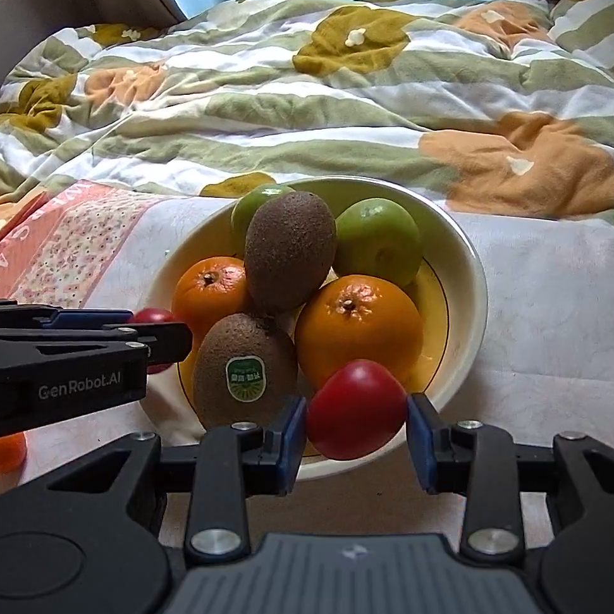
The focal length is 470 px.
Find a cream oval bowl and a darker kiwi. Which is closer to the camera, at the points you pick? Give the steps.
Cream oval bowl: pixel (453, 271), depth ~ 26.1 cm
Darker kiwi: pixel (291, 234), depth ~ 22.3 cm
Comparison: 22.3 < 26.1
Closer: darker kiwi
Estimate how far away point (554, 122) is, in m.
0.638
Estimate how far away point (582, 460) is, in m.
0.079
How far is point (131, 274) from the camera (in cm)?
34.0
